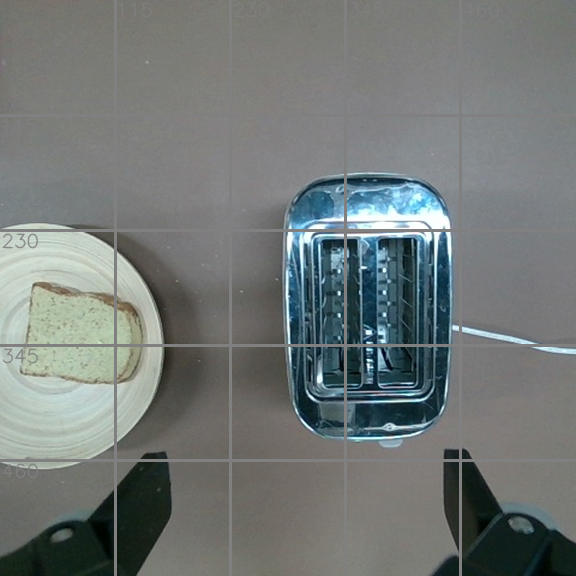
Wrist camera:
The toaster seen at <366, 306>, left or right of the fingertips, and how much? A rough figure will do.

0.04 m to the right

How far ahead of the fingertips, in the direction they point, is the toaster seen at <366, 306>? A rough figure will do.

0.27 m

